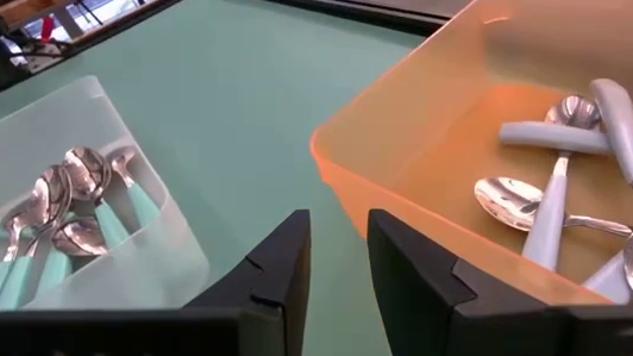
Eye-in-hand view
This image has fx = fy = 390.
Q: What's the depth to the point at column 597, row 0 in mm?
A: ~223 millimetres
Q: What's the depth of the point at column 601, row 273 in this frame in mm?
A: ~155 millimetres
Q: Determine whether the point at column 605, row 50 is positioned at a distance of less than 100 millimetres from the camera. True or false?
A: false
Q: Is the point at column 521, row 249 or is the point at column 95, row 247 the farther one from the camera?
A: the point at column 95, row 247
Q: Is the distance from the camera to the point at column 183, row 133 greater than the distance to the point at column 314, row 287? True or false?
A: true
Q: Could you tell me how far apart the point at column 95, row 247 and the point at column 601, row 273 really are in mm?
A: ~287 millimetres
